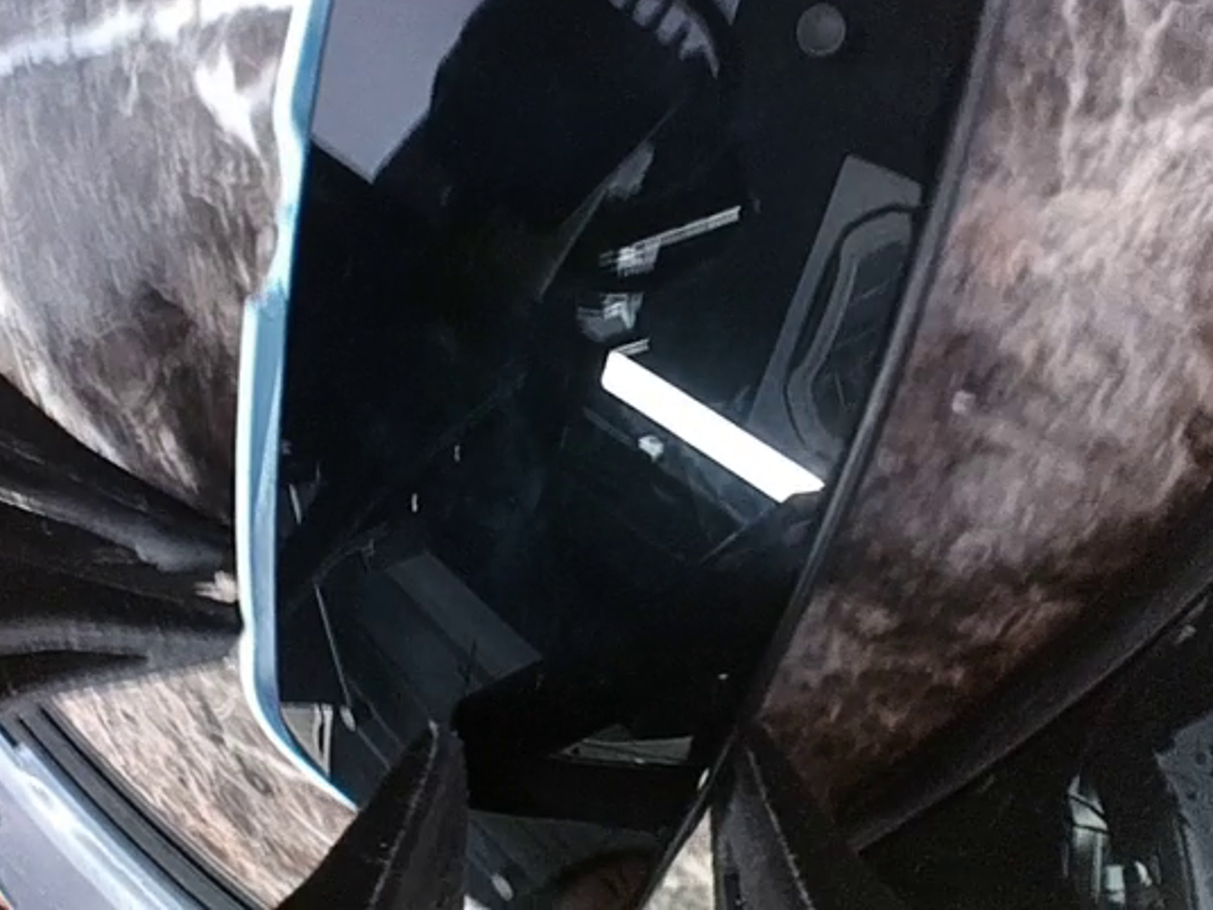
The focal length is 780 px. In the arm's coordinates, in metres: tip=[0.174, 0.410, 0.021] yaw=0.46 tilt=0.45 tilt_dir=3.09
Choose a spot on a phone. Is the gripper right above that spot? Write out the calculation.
Phone: pixel (564, 275)
Spot straight below the gripper: (598, 750)
Offset right in the image ≈ -0.005 m
Offset up in the image ≈ 0.063 m
Image right, in the arm's axes = (cos(yaw), sin(yaw)) = (cos(0.46), sin(0.46)) = (0.896, 0.444)
Image up, in the arm's axes = (-sin(yaw), cos(yaw)) = (-0.444, 0.896)
Move = offset right × image right + offset up × image up = -0.005 × (0.896, 0.444) + 0.063 × (-0.444, 0.896) = (-0.032, 0.054) m
Target = tip + move = (0.174, 0.410) + (-0.032, 0.054) = (0.142, 0.464) m
Length of the move = √((-0.032)² + 0.054²) = 0.063 m
Lined up (within 0.02 m)? 0.063 ≥ 0.02, so no
